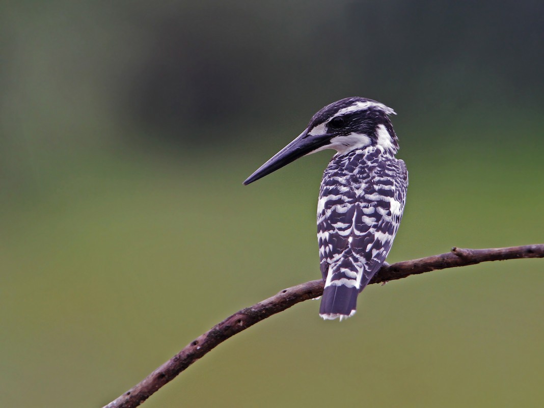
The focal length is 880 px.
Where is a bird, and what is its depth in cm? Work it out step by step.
Pixel: (351, 195)
Edge pixels: (349, 316), (351, 98)
Apparent size = sqrt((351 - 349)^2 + (316 - 98)^2) = 218 px
Real size ≈ 16.0 cm
Distance = focal length * real size / apparent size = 880 * 16.0 / 218 = 64.6 cm
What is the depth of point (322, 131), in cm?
65.0
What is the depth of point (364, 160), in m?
0.69
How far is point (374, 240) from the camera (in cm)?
60.7
